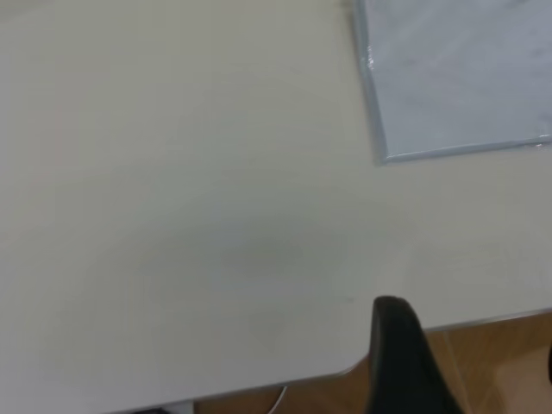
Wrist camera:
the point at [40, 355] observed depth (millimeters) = 462
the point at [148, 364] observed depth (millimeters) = 459
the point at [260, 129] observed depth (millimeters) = 560
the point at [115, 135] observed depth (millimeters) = 556
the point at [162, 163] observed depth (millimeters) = 543
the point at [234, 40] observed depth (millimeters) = 610
